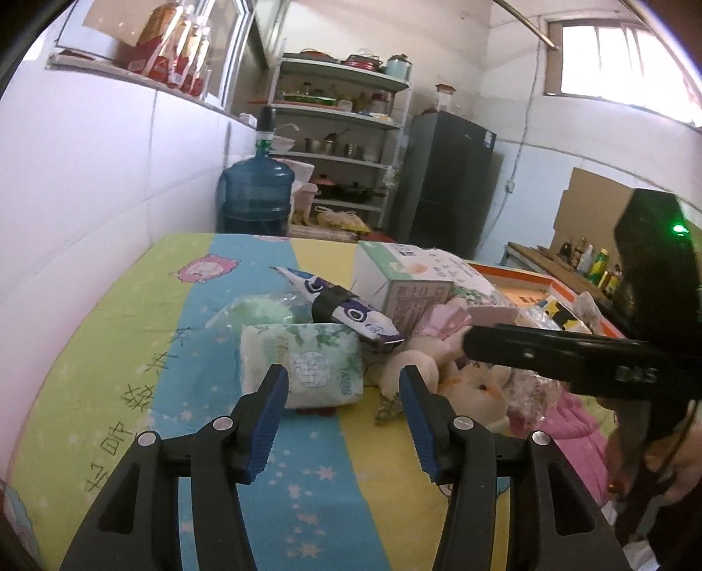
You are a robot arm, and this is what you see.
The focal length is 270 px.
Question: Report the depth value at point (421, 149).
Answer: 1792 millimeters

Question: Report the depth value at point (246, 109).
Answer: 1482 millimeters

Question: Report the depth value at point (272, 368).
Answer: 108 millimeters

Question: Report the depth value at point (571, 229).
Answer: 1241 millimeters

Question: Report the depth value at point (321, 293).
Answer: 209 millimeters

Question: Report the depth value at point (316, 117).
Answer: 1819 millimeters

